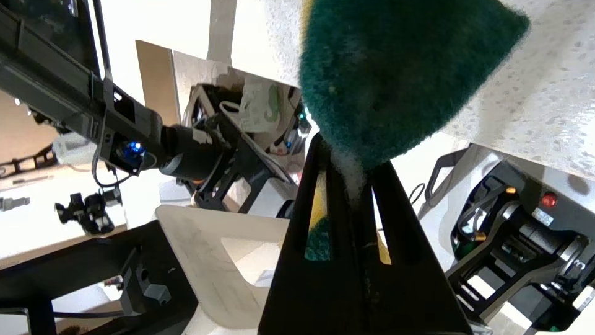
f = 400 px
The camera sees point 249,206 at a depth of 0.61 m.
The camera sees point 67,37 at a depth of 1.28 m.
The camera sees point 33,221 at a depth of 3.04 m.
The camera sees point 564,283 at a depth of 0.94 m.
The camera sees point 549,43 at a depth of 0.22 m.
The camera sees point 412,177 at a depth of 1.16 m.
